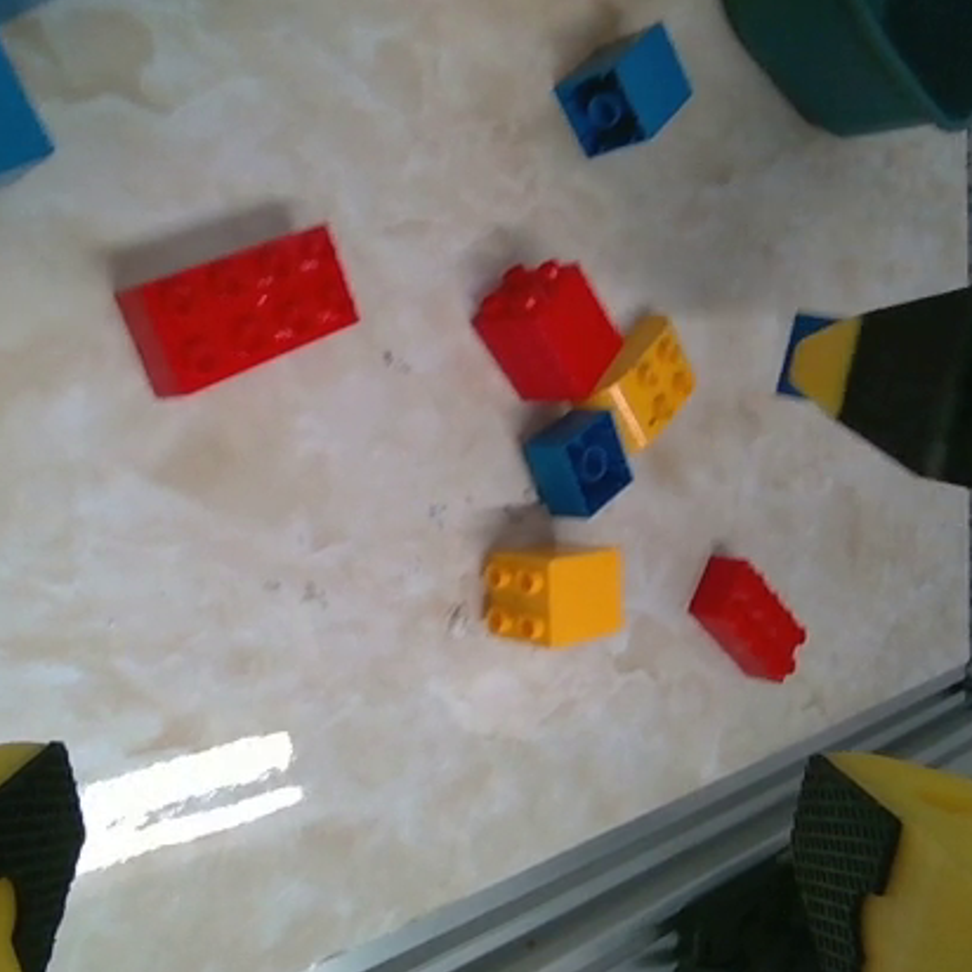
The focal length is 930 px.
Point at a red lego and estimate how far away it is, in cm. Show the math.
Location: (213, 319)
Endpoints: (138, 347), (346, 278)
Size in pixels = √((346 − 138)² + (347 − 278)²) = 219 px
Actual size ≈ 6.5 cm
Distance from the camera = focal length × actual size ÷ size in pixels = 930 × 6.5 ÷ 219 = 27.6 cm
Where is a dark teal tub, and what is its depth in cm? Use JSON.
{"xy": [874, 48], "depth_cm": 39.8}
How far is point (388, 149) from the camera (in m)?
0.313
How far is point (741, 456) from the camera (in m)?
0.450
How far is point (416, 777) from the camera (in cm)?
32.5
